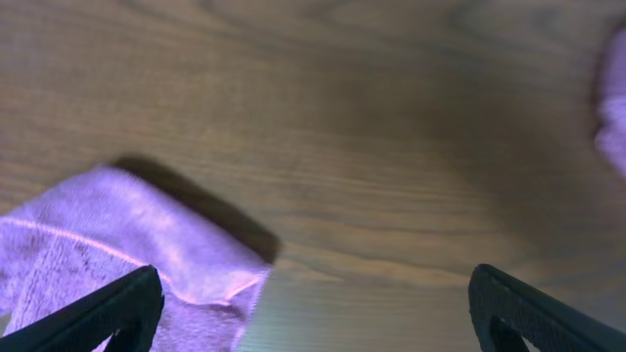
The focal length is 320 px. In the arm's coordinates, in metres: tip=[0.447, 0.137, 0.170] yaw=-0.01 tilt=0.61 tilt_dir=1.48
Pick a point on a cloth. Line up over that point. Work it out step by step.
Cloth: pixel (611, 89)
Where the gripper would land: (298, 253)
Offset right in the picture: about 0.290 m
Offset up in the picture: about 0.152 m
Picture right, in the arm's axes = (cos(yaw), sin(yaw)) = (cos(-0.01), sin(-0.01)) = (1.000, -0.010)
Picture up, in the arm's axes = (-sin(yaw), cos(yaw)) = (0.010, 1.000)
Move = offset right * picture right + offset up * picture up = 0.290 * (1.000, -0.010) + 0.152 * (0.010, 1.000) = (0.292, 0.149) m
Goal = tip + move = (0.447, 0.137) + (0.292, 0.149) = (0.739, 0.286) m
Distance to move = sqrt(0.292^2 + 0.149^2) = 0.328 m
Lined up already (within 0.02 m)? 0.328 >= 0.02, so no
